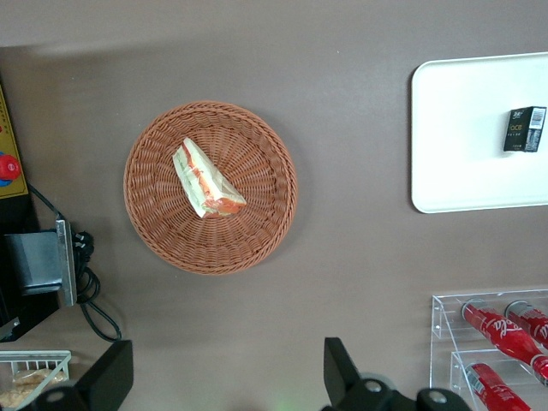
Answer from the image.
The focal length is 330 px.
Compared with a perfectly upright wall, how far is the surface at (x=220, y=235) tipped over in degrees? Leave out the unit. 79
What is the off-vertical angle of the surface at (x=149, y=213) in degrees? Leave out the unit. 34
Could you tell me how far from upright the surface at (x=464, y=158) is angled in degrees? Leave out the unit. 90
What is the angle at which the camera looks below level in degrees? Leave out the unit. 80
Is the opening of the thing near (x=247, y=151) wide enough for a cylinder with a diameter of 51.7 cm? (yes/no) no
